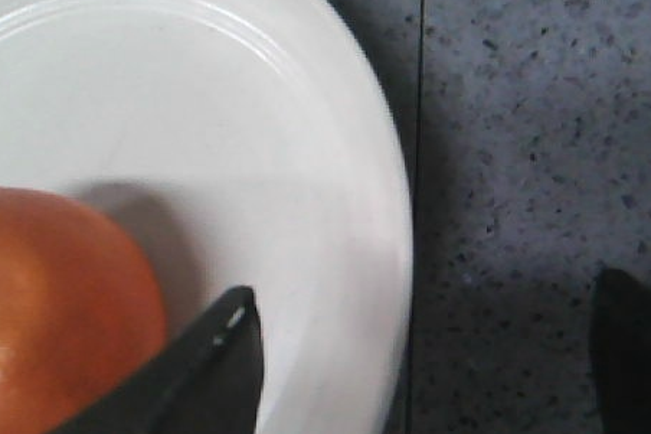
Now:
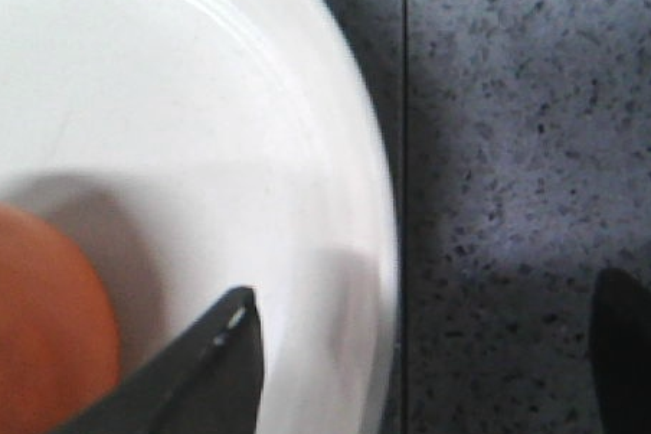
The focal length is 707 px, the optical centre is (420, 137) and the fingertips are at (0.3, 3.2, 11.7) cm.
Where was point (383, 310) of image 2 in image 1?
[397, 306]
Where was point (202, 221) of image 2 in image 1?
[239, 225]
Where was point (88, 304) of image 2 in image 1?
[141, 291]
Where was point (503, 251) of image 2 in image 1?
[498, 259]
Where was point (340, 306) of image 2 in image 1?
[359, 302]
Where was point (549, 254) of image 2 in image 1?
[537, 262]
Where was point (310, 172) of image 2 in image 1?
[336, 186]
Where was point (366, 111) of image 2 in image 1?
[390, 135]
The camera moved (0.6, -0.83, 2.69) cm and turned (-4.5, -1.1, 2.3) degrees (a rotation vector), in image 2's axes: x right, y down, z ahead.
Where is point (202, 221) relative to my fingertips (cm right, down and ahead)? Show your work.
Same point in image 1: (239, 225)
Lens distortion: small
With the camera's turn undone = (239, 225) rotated by (4.5, 1.1, -2.3) degrees = (257, 176)
Shift in x = 257 - 202 = 55 px
Pixels from centre = 257 - 420 = -163 px
Depth = (focal length × move right - pixels from centre × move ahead) / shift = (707 × 0.6 - (-163) × 2.69) / 55 = (424.2 - (-438.47)) / 55 = 862.67 / 55 = 15.7 cm
Right of the camera = (x - centre x) × depth / focal length = (202 - 420) × 15.7 / 707 = -4.8 cm
Down from the camera = (y - centre y) × depth / focal length = (221 - 137) × 15.7 / 707 = 1.9 cm
Offset = (right, down, depth) - fingertips = (-4.8, 1.9, 15.7) - (0.3, 3.2, 11.7) = (-5.1, -1.3, 4.0) cm
Is that point where the fingertips would close? no
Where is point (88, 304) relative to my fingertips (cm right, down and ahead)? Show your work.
Same point in image 1: (141, 291)
Lens distortion: small
With the camera's turn undone = (141, 291) rotated by (4.5, 1.1, -2.3) degrees = (166, 243)
Shift in x = 166 - 88 = 78 px
Pixels from centre = 166 - 420 = -254 px
Depth = (focal length × move right - pixels from centre × move ahead) / shift = (707 × 0.6 - (-254) × 2.69) / 78 = (424.2 - (-683.26)) / 78 = 1107.46 / 78 = 14.2 cm
Right of the camera = (x - centre x) × depth / focal length = (88 - 420) × 14.2 / 707 = -6.7 cm
Down from the camera = (y - centre y) × depth / focal length = (304 - 137) × 14.2 / 707 = 3.4 cm
Offset = (right, down, depth) - fingertips = (-6.7, 3.4, 14.2) - (0.3, 3.2, 11.7) = (-7.0, 0.2, 2.5) cm
Is that point where the fingertips would close? no
